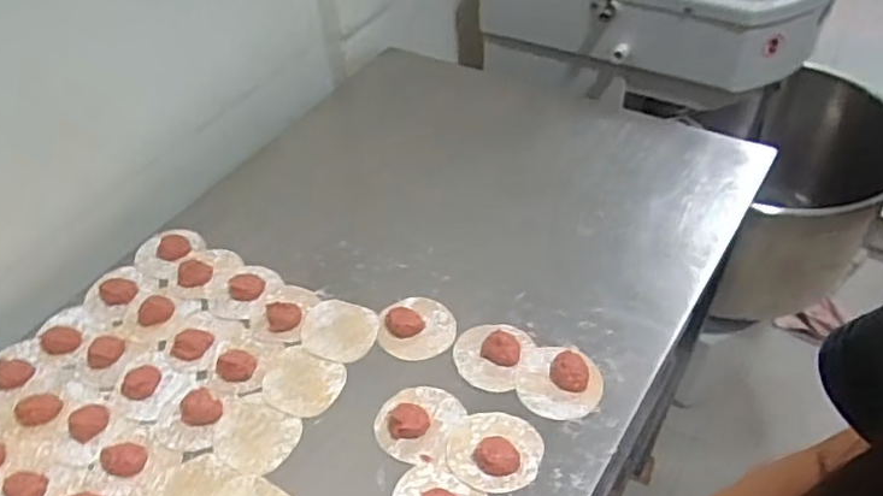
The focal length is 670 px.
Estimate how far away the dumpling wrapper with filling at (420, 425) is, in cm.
63.9
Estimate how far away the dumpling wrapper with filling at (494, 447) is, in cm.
61.3
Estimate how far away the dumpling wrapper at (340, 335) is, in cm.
73.2
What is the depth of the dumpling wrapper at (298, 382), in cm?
68.9
